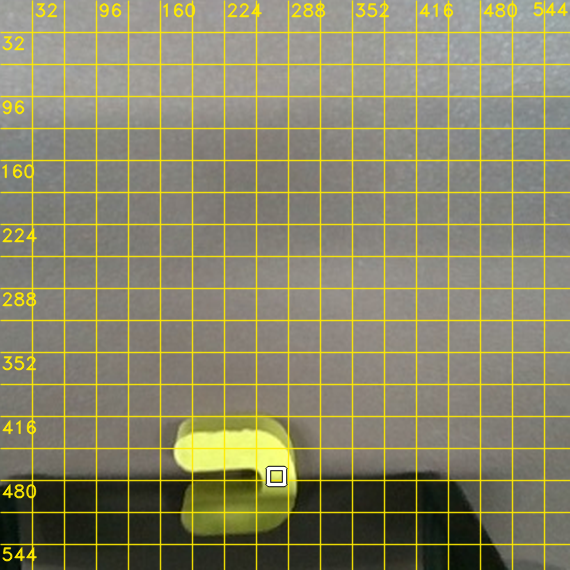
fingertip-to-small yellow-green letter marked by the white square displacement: Right by 0 inches, then up by 1 inch, then back by 1 inch.
